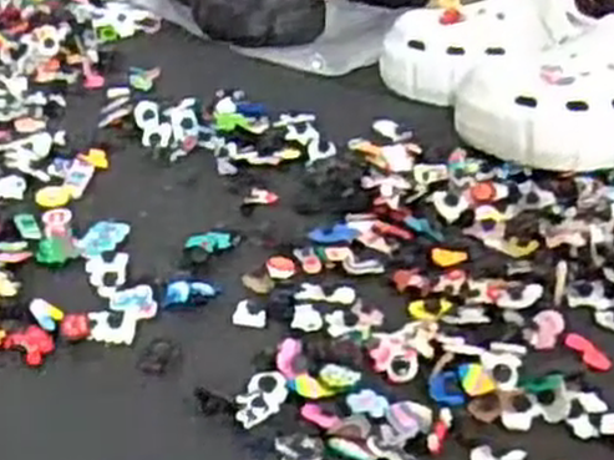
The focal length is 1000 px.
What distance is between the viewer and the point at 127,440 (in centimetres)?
55.3

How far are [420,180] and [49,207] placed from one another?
11.77 inches

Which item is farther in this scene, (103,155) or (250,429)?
(103,155)

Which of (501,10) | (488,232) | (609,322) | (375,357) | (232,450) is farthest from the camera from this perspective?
(501,10)

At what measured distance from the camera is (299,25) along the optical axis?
107.4cm

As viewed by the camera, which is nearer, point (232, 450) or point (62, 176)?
point (232, 450)

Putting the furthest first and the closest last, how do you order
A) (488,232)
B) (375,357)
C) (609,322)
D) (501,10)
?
(501,10), (488,232), (609,322), (375,357)

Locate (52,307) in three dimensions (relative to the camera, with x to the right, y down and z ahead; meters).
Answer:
(-0.165, 0.050, 0.636)

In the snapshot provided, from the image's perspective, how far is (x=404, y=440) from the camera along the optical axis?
22.03 inches

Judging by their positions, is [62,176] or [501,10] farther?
[501,10]

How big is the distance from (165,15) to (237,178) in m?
0.409

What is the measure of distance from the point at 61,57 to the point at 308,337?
1.721 feet

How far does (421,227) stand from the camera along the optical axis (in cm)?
75.7

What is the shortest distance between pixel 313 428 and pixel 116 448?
0.362ft

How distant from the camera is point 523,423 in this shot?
1.924ft

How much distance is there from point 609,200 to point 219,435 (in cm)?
39.4

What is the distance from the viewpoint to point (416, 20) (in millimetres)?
983

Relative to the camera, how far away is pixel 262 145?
86.2 centimetres

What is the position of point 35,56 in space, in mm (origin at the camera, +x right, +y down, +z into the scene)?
(-279, -178, 1006)

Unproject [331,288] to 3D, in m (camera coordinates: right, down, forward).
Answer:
(0.017, 0.040, 0.685)

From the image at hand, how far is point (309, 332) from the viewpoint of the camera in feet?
2.087

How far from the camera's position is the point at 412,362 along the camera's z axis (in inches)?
24.22

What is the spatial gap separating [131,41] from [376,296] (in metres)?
0.513
